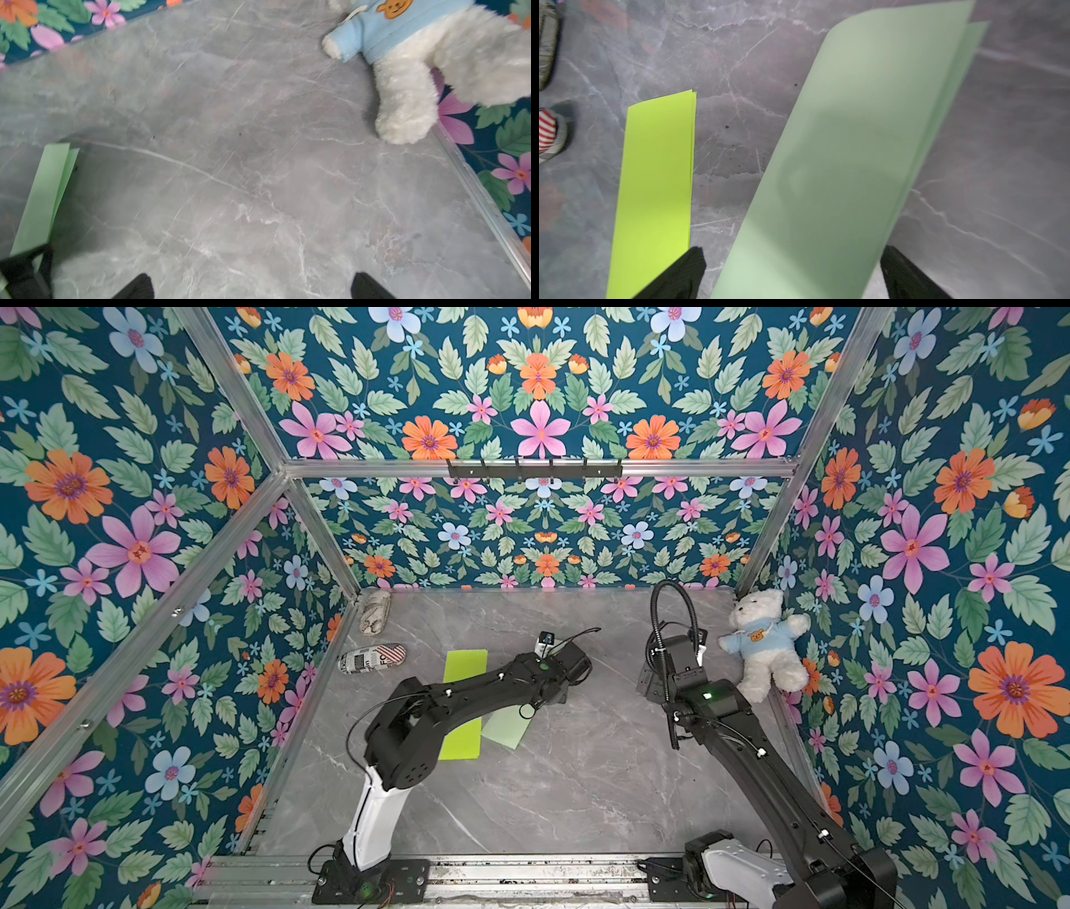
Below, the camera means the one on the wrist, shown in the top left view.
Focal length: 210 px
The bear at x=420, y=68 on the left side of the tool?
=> no
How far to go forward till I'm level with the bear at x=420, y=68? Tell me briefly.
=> 248 mm forward.
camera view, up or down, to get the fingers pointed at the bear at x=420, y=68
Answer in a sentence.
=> The answer is up.
